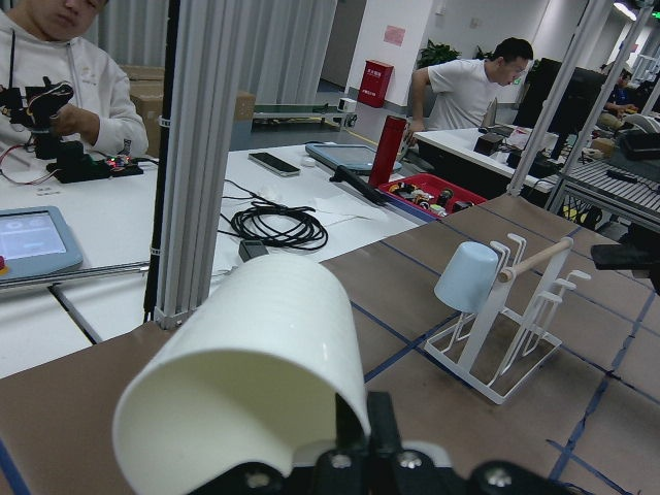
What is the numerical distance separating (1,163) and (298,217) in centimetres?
67.7

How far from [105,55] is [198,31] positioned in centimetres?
123.2

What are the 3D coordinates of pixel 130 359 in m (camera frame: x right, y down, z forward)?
(-0.237, 0.129, 0.561)

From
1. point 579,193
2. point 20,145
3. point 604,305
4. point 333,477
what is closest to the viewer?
point 333,477

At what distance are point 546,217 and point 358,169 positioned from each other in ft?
1.895

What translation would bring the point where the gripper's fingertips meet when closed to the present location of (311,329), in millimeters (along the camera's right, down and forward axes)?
(-19, -33, -11)

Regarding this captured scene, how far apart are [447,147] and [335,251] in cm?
132.6

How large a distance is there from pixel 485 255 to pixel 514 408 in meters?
0.211

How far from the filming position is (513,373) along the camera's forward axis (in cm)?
71.2

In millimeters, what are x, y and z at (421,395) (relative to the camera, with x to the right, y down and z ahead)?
(116, 191, 627)

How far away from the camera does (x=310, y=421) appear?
0.609 feet

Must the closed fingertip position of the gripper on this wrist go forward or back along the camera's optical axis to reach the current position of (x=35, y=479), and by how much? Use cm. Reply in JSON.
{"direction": "forward", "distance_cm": 25.7}

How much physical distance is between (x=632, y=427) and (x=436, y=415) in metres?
0.301

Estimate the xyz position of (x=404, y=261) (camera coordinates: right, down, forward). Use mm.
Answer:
(143, 24, 947)

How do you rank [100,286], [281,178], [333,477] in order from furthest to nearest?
[281,178], [100,286], [333,477]

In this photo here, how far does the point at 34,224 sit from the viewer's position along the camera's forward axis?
83.6 centimetres

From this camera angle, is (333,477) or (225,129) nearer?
(333,477)

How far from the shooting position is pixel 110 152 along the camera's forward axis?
1.355 m

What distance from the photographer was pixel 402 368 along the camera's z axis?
2.178ft

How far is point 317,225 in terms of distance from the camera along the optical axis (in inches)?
45.42

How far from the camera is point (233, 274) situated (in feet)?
0.646

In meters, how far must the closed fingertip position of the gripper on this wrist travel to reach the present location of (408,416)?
0.462

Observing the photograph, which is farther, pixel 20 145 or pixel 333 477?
pixel 20 145

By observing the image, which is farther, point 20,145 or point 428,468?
point 20,145

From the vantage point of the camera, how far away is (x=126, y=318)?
28.85 inches

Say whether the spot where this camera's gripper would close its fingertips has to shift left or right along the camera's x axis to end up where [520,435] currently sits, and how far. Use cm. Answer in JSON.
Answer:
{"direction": "right", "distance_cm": 22.5}

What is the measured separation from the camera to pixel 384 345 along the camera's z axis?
699 millimetres
